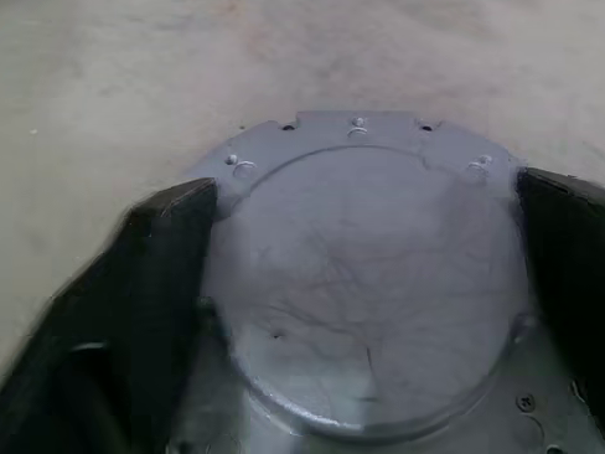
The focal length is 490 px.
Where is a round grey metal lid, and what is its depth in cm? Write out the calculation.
Pixel: (367, 284)
Edge pixels: (202, 288), (522, 261)
Span in the image = √((522 − 202)² + (288 − 261)²) = 321 px
True span ≈ 5.8 cm
Depth = focal length × true span ÷ span in the image = 490 × 5.8 ÷ 321 = 8.9 cm
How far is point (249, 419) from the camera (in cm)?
7.4
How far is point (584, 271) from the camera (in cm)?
7.5
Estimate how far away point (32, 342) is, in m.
0.060
